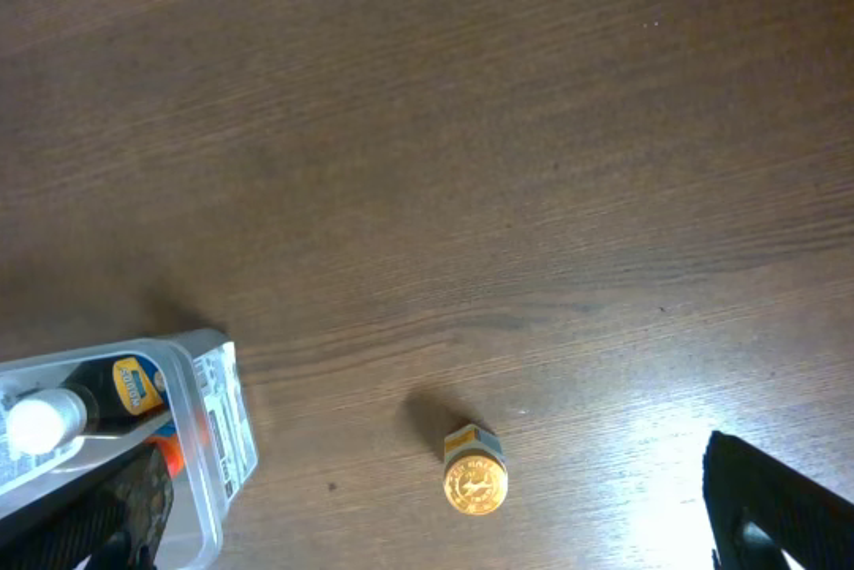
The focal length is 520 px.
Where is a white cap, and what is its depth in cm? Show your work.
Location: (46, 420)
Edges: (32, 394), (57, 445)
Span in the image = sqrt((57 - 32)^2 + (445 - 394)^2) = 57 px
Actual span: about 2.9 cm
Distance = focal length * actual span / span in the image = 520 * 2.9 / 57 = 26.5 cm
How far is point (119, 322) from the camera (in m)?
0.371
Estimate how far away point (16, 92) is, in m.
0.360
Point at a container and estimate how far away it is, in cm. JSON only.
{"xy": [190, 355], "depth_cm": 28.6}
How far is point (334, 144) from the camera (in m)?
0.350
